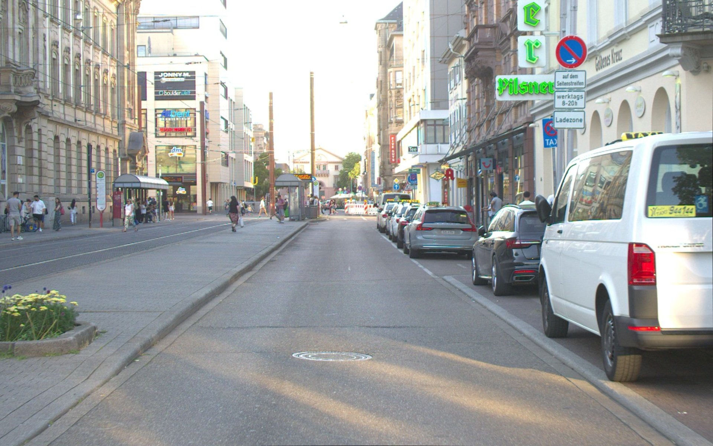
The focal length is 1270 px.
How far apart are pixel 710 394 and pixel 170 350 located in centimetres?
534

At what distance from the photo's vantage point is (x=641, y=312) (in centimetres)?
953

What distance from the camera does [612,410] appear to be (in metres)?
8.87

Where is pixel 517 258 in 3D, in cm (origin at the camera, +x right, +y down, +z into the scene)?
(246, 60, 1912)

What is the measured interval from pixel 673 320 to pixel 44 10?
206ft

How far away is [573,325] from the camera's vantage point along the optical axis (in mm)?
13322

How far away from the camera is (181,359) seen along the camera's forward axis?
38.3 ft

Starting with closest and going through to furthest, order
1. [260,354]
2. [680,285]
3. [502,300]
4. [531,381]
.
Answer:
[680,285]
[531,381]
[260,354]
[502,300]

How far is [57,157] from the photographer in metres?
71.5

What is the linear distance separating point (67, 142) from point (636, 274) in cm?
7158

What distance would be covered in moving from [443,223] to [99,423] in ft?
85.3

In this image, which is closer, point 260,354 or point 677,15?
point 260,354

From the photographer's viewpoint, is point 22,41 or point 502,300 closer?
point 502,300

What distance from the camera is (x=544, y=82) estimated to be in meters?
40.1

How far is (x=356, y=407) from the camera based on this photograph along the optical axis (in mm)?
9036

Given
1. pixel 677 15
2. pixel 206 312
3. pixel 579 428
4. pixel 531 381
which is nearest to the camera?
pixel 579 428

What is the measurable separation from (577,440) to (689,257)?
2088 millimetres

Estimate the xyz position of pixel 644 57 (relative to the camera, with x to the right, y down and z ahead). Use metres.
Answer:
(6.74, -3.72, 29.55)

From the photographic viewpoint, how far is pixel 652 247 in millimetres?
9410

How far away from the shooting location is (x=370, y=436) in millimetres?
7926

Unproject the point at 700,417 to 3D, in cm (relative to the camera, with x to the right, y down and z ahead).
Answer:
(230, 131, 842)

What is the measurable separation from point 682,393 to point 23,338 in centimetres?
603

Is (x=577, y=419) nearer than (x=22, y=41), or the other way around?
(x=577, y=419)
